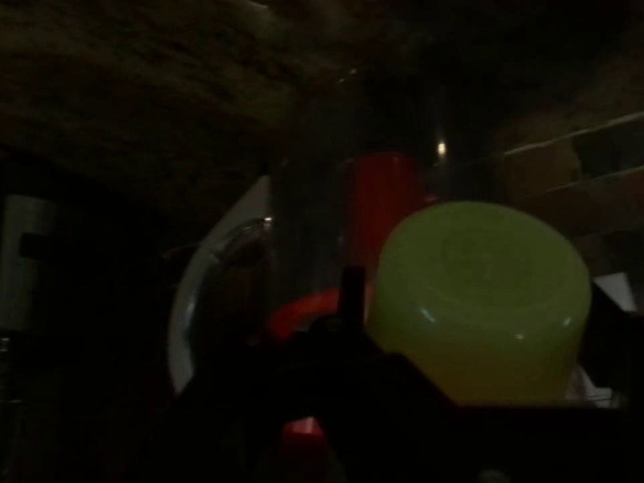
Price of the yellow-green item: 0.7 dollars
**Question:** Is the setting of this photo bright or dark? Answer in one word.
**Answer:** Dark

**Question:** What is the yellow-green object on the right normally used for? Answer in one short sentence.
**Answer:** It is normally used for holding drinks.

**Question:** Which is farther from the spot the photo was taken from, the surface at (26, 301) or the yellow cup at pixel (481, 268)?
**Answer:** The surface at (26, 301) is more distant.

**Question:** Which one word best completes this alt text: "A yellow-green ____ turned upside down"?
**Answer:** Cup

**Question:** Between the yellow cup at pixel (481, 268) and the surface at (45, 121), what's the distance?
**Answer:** Somewhere around 40.7 cm.

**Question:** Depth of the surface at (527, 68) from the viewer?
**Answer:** Roughly 34.5 cm.

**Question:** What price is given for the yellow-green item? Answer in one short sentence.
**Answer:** The price given is 0.7 dollars.

